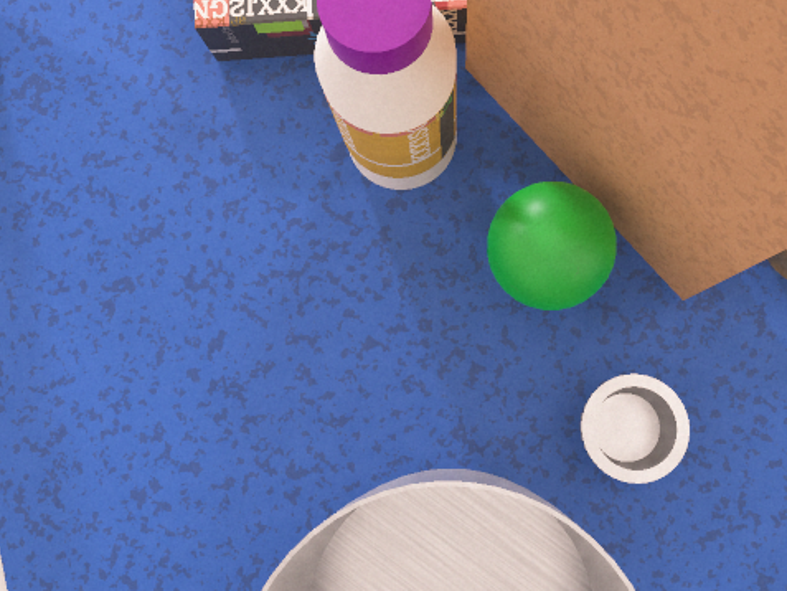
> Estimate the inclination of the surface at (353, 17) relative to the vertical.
~90°
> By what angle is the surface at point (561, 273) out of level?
~36°
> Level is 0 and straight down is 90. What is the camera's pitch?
~80°
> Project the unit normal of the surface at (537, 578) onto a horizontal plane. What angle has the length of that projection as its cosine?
~90°
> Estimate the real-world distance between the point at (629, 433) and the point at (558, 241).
~81 mm
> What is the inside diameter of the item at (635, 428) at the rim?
~29 mm
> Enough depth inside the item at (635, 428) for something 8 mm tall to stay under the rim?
Yes
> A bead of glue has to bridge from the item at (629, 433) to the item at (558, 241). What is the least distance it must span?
~28 mm
